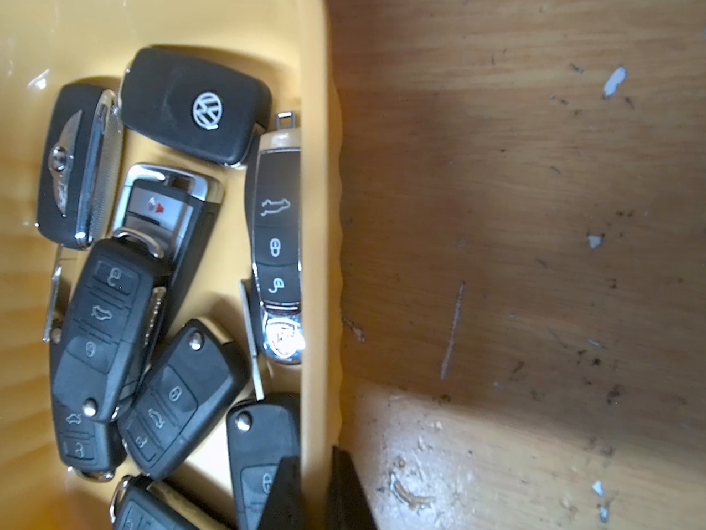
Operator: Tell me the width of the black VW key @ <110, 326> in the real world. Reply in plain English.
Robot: Close to 36 mm.
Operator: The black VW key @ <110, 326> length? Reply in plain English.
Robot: Best guess, 69 mm.
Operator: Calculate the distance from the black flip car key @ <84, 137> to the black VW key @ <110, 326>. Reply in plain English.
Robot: Close to 72 mm.
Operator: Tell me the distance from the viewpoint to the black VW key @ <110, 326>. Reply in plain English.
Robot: Close to 138 mm.
